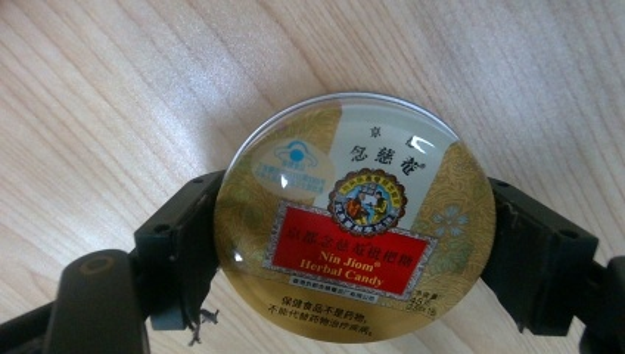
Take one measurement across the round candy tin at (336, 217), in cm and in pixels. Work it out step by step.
Actual size ≈ 6.4 cm
Opposite edges: (215, 217), (494, 217)
Size in pixels = 494 - 215 = 279 px
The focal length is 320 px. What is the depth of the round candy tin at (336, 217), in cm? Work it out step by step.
Distance from the camera = focal length · actual size / size in pixels = 320 · 6.4 / 279 = 7.3 cm
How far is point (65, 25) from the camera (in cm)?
8.4
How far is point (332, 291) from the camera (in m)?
0.08
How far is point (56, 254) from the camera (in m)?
0.12
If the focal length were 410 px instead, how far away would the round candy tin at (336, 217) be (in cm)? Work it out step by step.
Distance from the camera = focal length · actual size / size in pixels = 410 · 6.4 / 279 = 9.4 cm
